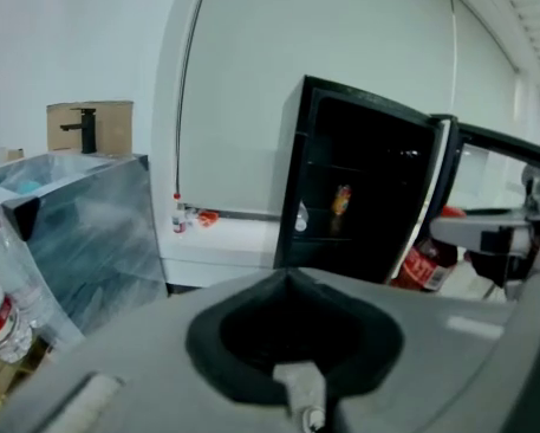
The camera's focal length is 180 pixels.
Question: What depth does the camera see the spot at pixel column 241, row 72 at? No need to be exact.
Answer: About 665mm

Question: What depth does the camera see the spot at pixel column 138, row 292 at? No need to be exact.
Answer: About 650mm

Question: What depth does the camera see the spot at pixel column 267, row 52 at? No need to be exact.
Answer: About 621mm

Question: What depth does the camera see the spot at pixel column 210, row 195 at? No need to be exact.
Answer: About 972mm

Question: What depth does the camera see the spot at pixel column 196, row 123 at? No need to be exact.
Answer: About 770mm

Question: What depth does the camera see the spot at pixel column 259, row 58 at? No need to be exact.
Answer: About 635mm

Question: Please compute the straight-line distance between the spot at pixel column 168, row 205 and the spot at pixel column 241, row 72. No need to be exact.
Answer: About 748mm

